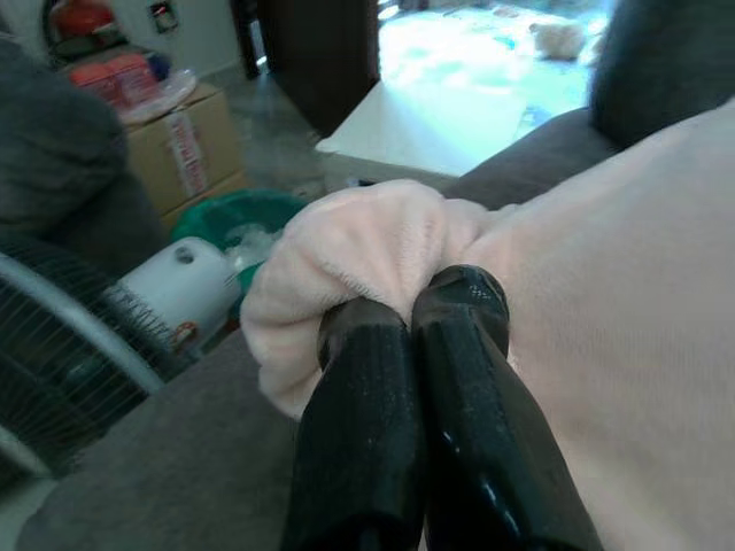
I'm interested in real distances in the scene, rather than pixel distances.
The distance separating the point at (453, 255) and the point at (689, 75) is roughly 0.420 m.
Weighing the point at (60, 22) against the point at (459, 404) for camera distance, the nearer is the point at (459, 404).
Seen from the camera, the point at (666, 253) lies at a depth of 0.100 m.
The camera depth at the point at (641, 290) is 0.099 m.
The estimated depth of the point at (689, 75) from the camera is 0.395 m.
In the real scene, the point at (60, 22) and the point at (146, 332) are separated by 1.240 m, point to point.
